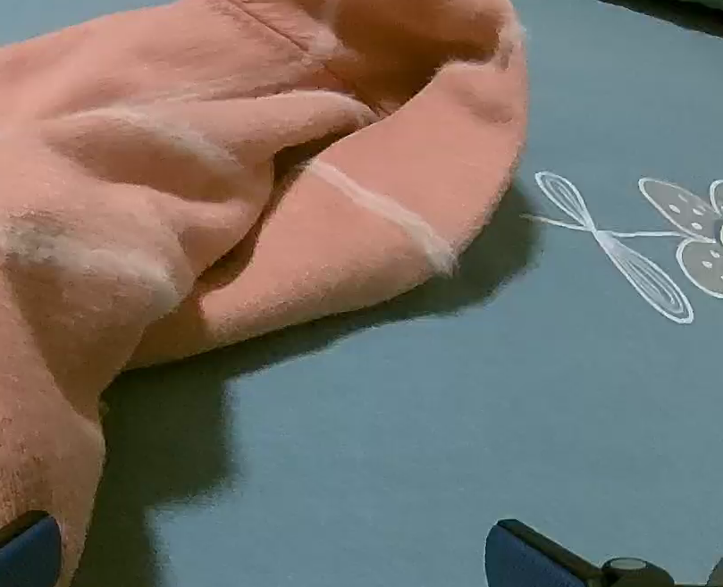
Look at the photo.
Of the point at (468, 223) and the point at (316, 476), the lower depth value goes to the point at (316, 476).
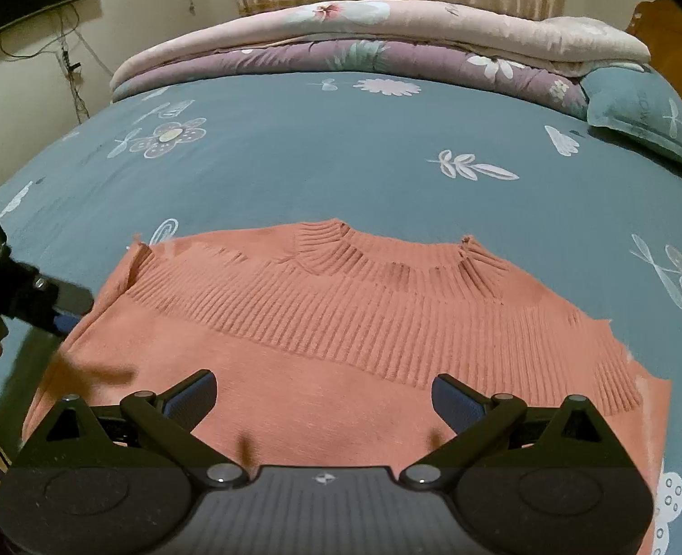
Of the point at (279, 145) and the point at (100, 249), the lower depth value goes to the point at (100, 249).
